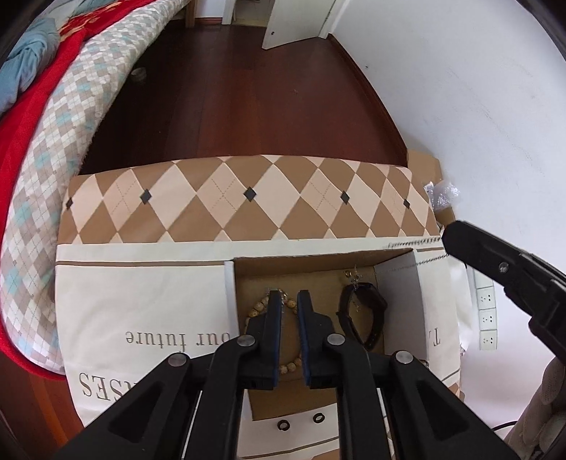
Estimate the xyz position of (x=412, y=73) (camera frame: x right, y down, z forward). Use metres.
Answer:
(0.675, -0.835, 0.807)

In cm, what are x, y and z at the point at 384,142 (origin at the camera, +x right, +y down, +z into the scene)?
(56.3, -49.4, 107.9)

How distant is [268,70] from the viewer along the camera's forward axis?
3.438 ft

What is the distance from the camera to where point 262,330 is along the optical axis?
0.09 metres

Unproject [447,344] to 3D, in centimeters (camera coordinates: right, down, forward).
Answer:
(26.8, 18.3, 25.2)

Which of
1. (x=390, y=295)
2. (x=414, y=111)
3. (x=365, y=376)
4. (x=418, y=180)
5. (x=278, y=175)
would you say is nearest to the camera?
(x=365, y=376)

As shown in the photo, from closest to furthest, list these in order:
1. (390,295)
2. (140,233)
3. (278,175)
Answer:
(140,233) → (390,295) → (278,175)

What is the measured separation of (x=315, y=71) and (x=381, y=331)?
1485 mm

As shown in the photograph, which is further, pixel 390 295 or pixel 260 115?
pixel 260 115

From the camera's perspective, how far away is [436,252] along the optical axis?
300 mm

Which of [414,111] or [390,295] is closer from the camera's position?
[390,295]

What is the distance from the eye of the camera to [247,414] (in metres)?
0.11

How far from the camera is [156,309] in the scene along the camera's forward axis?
0.594ft

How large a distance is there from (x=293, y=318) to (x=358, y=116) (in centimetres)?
121.6

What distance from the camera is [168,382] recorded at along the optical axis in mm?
53

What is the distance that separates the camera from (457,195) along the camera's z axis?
67.7cm

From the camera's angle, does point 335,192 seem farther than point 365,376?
Yes

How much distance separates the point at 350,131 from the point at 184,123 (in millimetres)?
789

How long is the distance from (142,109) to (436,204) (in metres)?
1.35

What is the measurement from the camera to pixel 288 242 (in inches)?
9.43

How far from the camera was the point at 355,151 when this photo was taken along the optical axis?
0.97 meters

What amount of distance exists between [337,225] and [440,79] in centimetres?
103.7

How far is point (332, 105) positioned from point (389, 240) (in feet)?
3.44
